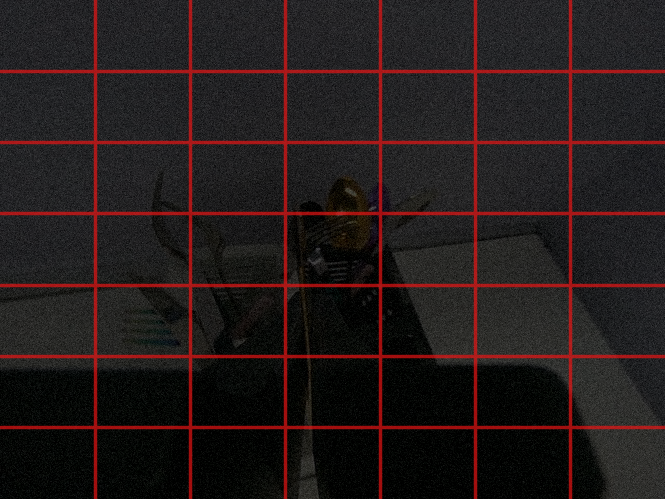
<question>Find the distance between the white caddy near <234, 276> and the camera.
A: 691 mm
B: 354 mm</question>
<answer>B</answer>
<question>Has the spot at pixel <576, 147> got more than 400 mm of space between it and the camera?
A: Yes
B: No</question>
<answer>A</answer>
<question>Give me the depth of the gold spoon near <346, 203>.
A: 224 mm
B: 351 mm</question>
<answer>B</answer>
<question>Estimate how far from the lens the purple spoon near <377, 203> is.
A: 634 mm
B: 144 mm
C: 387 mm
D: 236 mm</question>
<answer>C</answer>
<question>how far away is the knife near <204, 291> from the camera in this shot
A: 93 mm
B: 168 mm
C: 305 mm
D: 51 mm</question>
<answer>C</answer>
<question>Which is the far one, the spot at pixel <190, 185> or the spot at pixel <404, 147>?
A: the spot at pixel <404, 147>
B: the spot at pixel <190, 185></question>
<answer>A</answer>
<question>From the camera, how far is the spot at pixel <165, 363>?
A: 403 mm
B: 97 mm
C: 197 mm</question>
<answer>A</answer>
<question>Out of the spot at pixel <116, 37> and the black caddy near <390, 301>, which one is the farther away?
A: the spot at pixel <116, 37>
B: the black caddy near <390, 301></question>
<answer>B</answer>
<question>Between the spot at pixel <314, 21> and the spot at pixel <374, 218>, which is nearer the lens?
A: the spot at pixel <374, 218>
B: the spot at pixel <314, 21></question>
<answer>B</answer>
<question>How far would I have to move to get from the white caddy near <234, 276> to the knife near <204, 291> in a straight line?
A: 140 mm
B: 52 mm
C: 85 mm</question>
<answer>B</answer>
